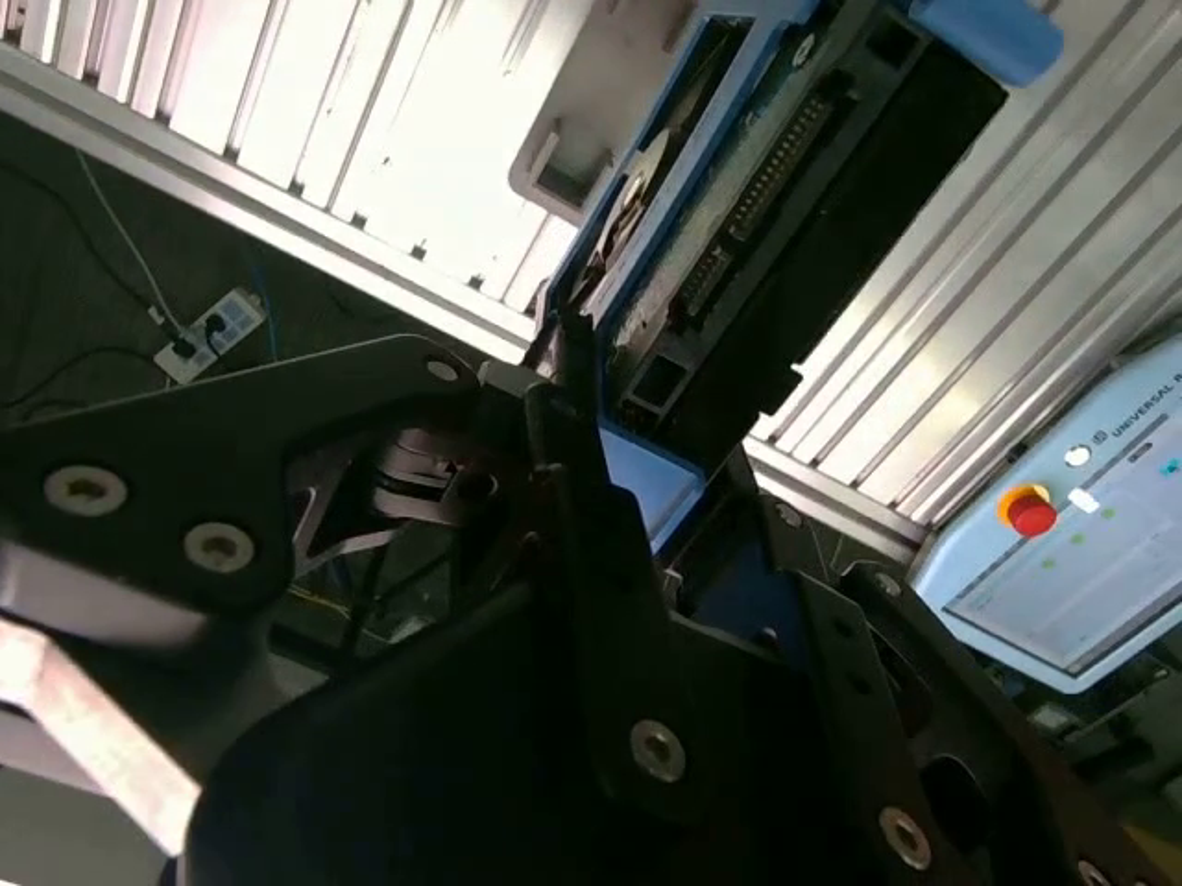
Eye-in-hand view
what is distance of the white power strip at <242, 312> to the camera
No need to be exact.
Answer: 1.34 m, roughly.
